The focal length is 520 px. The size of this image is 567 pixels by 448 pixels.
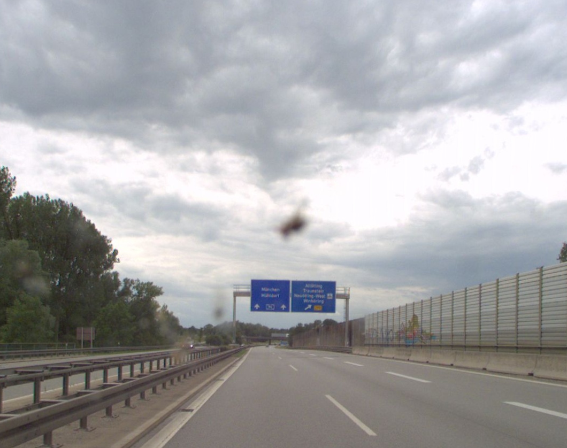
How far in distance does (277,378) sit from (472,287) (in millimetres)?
14019

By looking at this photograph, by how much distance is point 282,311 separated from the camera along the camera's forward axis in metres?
67.8

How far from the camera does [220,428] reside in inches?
335

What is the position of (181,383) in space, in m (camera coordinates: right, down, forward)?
(-3.42, 5.19, 16.50)

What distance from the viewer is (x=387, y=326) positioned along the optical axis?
47.7 metres

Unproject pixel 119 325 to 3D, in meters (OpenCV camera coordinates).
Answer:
(-25.19, 15.18, 76.77)

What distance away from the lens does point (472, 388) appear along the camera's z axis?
613 inches

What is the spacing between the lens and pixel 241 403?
12193 mm

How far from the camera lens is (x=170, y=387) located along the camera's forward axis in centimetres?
1484

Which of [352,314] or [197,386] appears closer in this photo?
[197,386]

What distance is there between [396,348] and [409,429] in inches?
1238

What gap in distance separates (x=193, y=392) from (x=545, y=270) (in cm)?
1566

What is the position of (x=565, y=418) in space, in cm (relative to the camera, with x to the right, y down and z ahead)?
(532, 360, 950)

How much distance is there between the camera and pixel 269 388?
15.8m

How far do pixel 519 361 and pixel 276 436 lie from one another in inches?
620

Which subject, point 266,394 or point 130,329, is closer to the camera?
point 266,394

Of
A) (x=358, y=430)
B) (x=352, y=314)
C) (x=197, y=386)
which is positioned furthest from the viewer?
(x=352, y=314)

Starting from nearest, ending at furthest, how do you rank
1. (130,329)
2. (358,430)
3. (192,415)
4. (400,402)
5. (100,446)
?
1. (100,446)
2. (358,430)
3. (192,415)
4. (400,402)
5. (130,329)

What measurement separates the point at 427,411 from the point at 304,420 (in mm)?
2750

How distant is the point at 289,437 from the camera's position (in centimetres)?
766

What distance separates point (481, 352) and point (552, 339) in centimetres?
392

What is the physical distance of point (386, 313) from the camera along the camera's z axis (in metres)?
48.0
